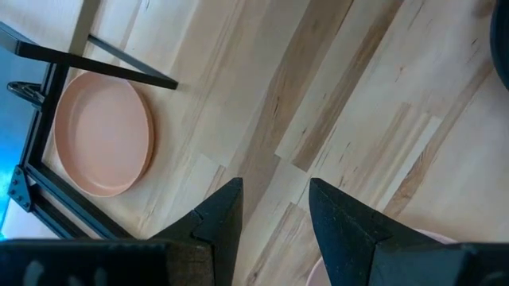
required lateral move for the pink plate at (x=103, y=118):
Left
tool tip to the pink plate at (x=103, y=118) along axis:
28cm
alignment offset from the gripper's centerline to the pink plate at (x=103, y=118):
Left 24cm, then down 4cm
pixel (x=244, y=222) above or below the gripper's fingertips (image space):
Below
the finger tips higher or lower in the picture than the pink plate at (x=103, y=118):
Lower
